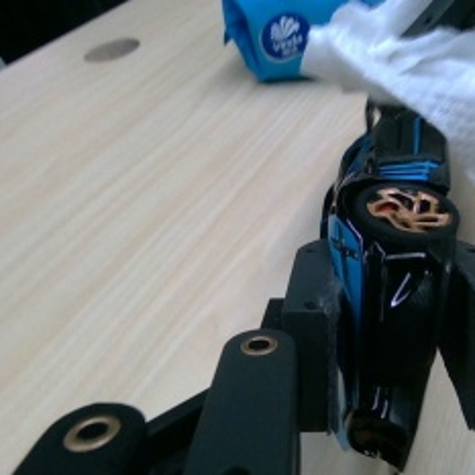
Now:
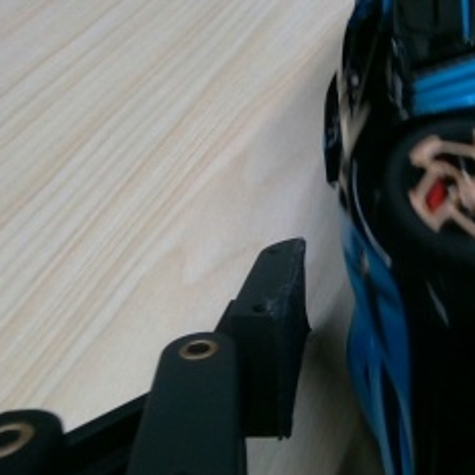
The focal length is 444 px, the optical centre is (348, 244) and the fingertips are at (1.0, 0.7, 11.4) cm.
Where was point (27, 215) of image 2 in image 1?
[103, 293]
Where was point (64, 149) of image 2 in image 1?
[129, 246]
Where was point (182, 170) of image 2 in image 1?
[216, 259]
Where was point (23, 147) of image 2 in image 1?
[100, 244]
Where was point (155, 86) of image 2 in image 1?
[196, 199]
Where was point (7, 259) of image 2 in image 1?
[89, 325]
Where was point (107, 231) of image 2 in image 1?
[162, 304]
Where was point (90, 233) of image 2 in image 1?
[150, 306]
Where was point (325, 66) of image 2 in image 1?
[322, 182]
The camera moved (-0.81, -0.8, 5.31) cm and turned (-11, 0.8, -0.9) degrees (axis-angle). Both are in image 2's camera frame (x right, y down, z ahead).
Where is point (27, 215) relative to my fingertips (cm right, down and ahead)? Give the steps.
Same point in image 1: (103, 293)
Lens distortion: small
With the camera's turn undone = (103, 293) rotated by (11, -0.8, 0.9) degrees = (95, 204)
Parallax in x = 95 - 27 = 68 px
Pixels from centre = 95 - 348 = -253 px
Depth = (focal length * move right - pixels from centre * move ahead) / parallax = (444 * (-0.81) - (-253) * 5.31) / 68 = (-359.64 - (-1343.43)) / 68 = 983.79 / 68 = 14.5 cm
Right of the camera = (x - centre x) * depth / focal length = (27 - 348) * 14.5 / 444 = -10.5 cm
Down from the camera = (y - centre y) * depth / focal length = (215 - 244) * 14.5 / 444 = -0.9 cm
From the fingertips = (right, down, depth) - fingertips = (-10.5, -0.9, 14.5) - (1.0, 0.7, 11.4) = (-11.5, -1.6, 3.1) cm
Would closing now pinch that exact spot? no
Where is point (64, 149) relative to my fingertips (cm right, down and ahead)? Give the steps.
Same point in image 1: (129, 246)
Lens distortion: small
With the camera's turn undone = (129, 246) rotated by (11, -0.8, 0.9) degrees = (118, 156)
Parallax in x = 118 - 64 = 54 px
Pixels from centre = 118 - 348 = -230 px
Depth = (focal length * move right - pixels from centre * move ahead) / parallax = (444 * (-0.81) - (-230) * 5.31) / 54 = (-359.64 - (-1221.3)) / 54 = 861.66 / 54 = 16.0 cm
Right of the camera = (x - centre x) * depth / focal length = (64 - 348) * 16.0 / 444 = -10.2 cm
Down from the camera = (y - centre y) * depth / focal length = (149 - 244) * 16.0 / 444 = -3.4 cm
From the fingertips = (right, down, depth) - fingertips = (-10.2, -3.4, 16.0) - (1.0, 0.7, 11.4) = (-11.2, -4.1, 4.6) cm
Would closing now pinch that exact spot? no
